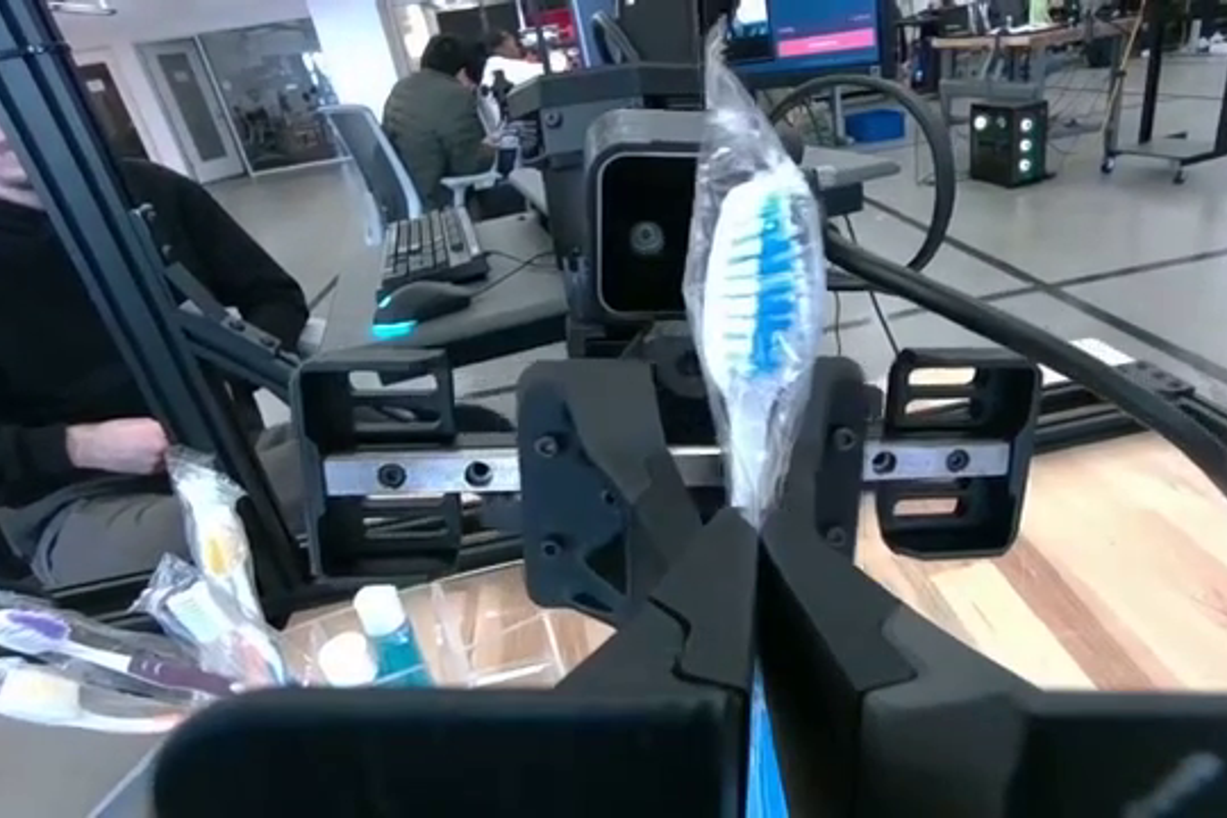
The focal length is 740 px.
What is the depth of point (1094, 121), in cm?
497.5
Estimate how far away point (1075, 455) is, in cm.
58.7
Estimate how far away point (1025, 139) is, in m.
4.442
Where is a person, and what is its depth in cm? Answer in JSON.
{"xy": [57, 341], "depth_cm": 99.2}
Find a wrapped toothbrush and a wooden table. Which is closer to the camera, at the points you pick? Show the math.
Wrapped toothbrush: at (748, 296), depth ≈ 10.8 cm
Wooden table: at (1091, 566), depth ≈ 47.6 cm
Compare the depths: 10.8 < 47.6
Closer to the camera: wrapped toothbrush
